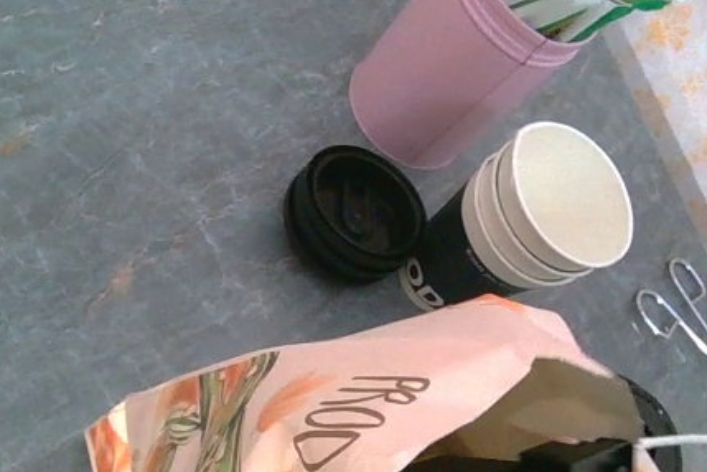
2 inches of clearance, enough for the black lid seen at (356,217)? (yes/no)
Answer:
no
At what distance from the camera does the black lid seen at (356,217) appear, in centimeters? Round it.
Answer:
It's roughly 43 centimeters from the lens.
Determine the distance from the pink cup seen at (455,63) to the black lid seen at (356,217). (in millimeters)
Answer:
Just about 115 millimeters.
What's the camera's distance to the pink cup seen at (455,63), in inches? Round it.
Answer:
Close to 16 inches.
